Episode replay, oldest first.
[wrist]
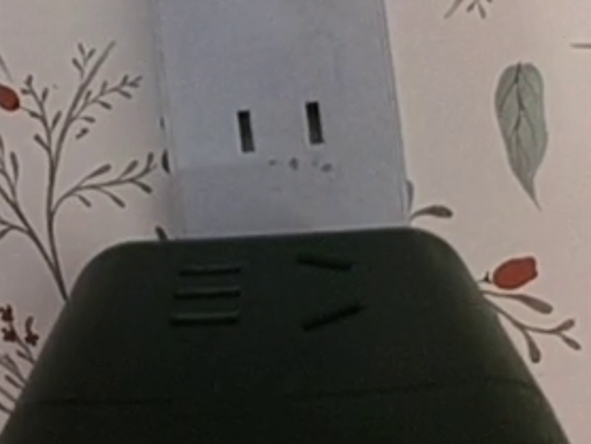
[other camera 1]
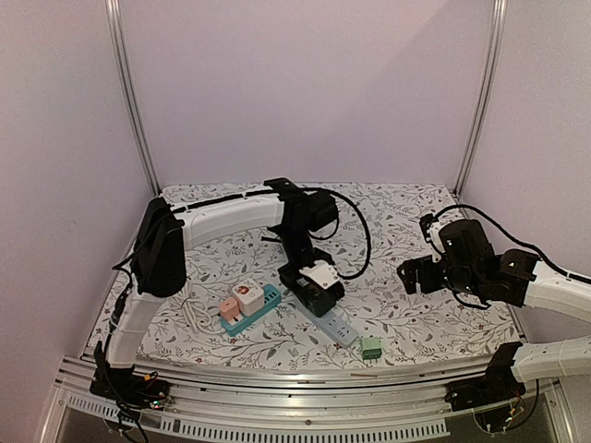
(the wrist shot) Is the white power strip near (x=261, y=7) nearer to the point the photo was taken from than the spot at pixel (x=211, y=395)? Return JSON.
{"answer": false}

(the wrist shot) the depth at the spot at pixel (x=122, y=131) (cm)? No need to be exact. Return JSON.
{"answer_cm": 16}

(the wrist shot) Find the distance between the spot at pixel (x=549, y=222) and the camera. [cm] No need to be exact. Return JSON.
{"answer_cm": 16}

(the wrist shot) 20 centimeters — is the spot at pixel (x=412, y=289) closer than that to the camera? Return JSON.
{"answer": true}

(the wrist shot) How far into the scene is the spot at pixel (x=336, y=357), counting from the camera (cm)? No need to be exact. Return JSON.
{"answer_cm": 7}

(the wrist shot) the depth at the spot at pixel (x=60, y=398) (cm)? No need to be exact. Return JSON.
{"answer_cm": 7}

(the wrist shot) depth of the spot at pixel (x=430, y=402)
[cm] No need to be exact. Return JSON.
{"answer_cm": 7}

